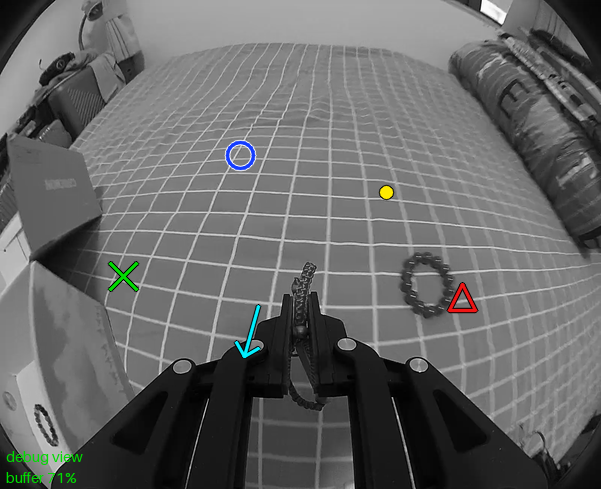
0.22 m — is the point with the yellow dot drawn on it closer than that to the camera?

no

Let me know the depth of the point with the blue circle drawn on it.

The camera is 0.338 m from the point with the blue circle drawn on it.

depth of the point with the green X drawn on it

The depth is 0.216 m.

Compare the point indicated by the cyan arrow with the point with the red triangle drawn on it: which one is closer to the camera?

The point indicated by the cyan arrow is closer to the camera.

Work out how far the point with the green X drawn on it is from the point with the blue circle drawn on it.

Estimated: 0.246 m.

